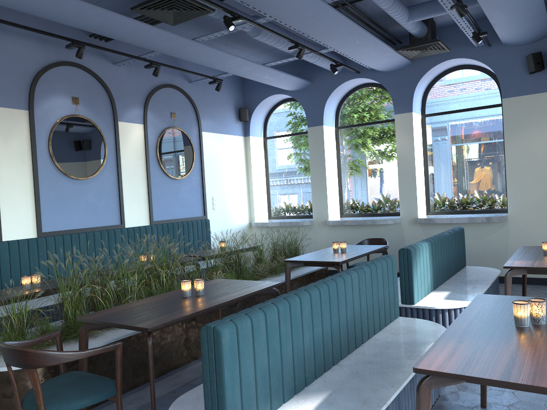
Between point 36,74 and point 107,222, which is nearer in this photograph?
point 36,74

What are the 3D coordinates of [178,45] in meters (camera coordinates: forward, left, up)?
(5.85, 1.17, 1.97)

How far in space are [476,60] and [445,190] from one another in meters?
2.07

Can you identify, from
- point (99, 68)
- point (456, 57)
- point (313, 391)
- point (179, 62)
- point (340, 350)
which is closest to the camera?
point (313, 391)

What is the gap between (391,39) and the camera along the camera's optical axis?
767cm

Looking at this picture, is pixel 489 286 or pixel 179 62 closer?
pixel 489 286

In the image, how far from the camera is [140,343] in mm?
3844

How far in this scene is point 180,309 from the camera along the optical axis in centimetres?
318

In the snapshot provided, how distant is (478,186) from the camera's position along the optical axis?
752cm

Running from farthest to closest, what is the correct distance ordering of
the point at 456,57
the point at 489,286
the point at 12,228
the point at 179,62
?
the point at 179,62 → the point at 456,57 → the point at 12,228 → the point at 489,286

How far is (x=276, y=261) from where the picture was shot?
6.04 metres

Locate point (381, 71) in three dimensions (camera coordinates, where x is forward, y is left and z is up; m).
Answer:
(7.79, -1.77, 2.19)

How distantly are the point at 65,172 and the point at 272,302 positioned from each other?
183 inches

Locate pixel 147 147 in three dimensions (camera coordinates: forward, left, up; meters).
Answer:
(7.19, 1.92, 0.88)

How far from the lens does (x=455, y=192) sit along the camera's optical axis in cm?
772

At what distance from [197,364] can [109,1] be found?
4277mm

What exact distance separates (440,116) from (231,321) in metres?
6.74

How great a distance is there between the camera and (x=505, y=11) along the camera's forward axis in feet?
17.4

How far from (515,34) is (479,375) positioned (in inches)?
226

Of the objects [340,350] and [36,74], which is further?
[36,74]

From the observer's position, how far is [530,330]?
89.7 inches

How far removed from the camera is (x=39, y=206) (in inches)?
226

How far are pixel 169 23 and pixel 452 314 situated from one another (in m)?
4.15
